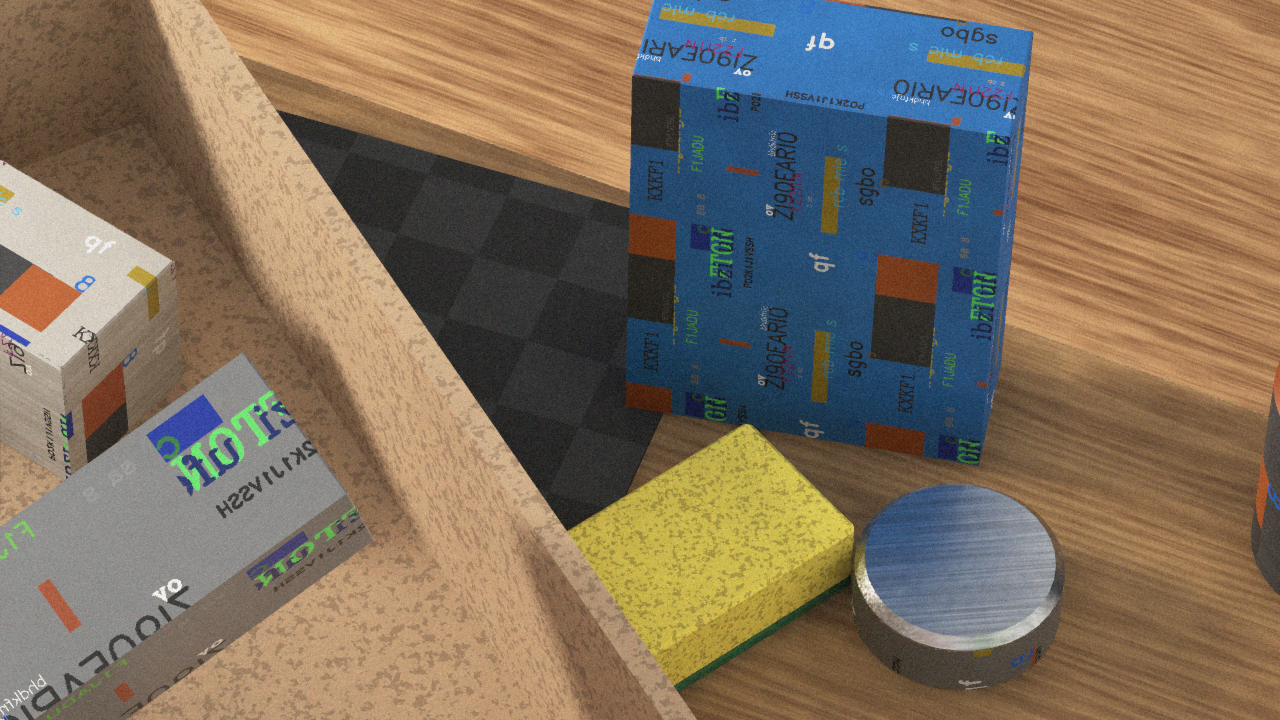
Give me the depth of the sponge @ (718, 553).
1: 2.32 meters
2: 4.84 meters
1: 2.32 meters
Less than 1 meter from the camera: is that where the can @ (957, 586) is?
1: No
2: Yes
1: No
Check: the box @ (824, 219) nearer than 3 meters to camera?
1: No
2: Yes
2: Yes
For this image, is the camera closer to the point at (1268, 85) or not, when compared with the point at (363, 170)?
1: Yes
2: No
2: No
If you stretched a string from the point at (8, 662) straight to the sponge @ (718, 553), how long would it be?
1: 0.15 meters
2: 0.32 meters
3: 0.22 meters
2: 0.32 meters
